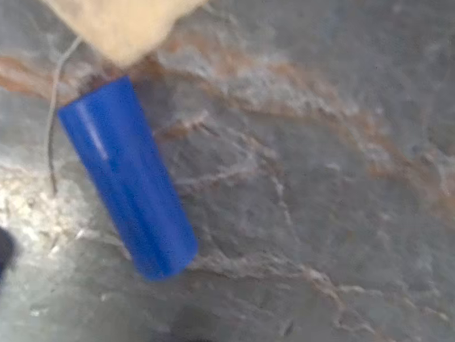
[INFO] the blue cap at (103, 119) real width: 1.3 cm
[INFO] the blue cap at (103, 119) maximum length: 3.4 cm
